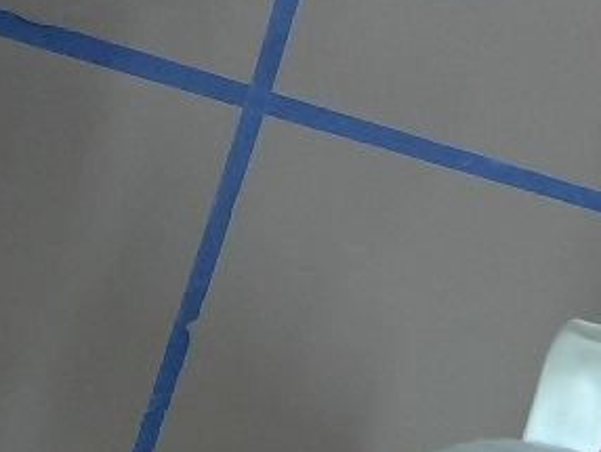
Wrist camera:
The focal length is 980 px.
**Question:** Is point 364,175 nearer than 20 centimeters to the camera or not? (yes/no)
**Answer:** No

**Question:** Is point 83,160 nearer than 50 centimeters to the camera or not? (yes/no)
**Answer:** Yes

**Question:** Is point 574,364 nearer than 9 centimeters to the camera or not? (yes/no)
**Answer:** No

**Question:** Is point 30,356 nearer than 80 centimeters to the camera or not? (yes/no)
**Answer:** Yes

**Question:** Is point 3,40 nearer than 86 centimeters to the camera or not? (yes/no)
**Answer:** Yes

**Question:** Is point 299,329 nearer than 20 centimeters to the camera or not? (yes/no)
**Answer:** No

